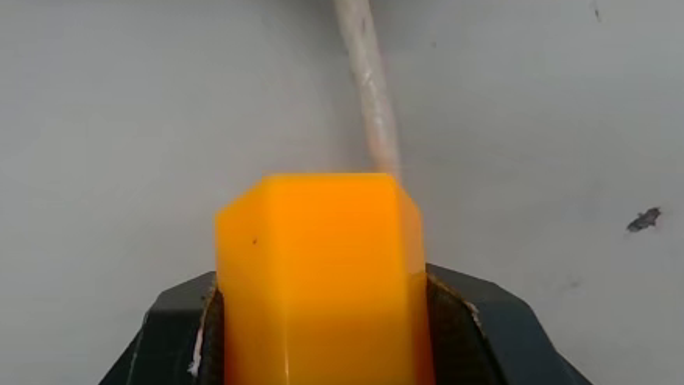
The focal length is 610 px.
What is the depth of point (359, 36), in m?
0.11
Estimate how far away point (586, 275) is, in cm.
10.2
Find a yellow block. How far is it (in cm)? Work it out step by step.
Location: (321, 279)
Endpoints: (223, 295), (425, 283)
Size in pixels = √((425 − 223)² + (295 − 283)²) = 202 px
Actual size ≈ 2.8 cm
Depth = focal length × actual size / size in pixels = 610 × 2.8 / 202 = 8.5 cm
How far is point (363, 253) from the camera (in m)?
0.08
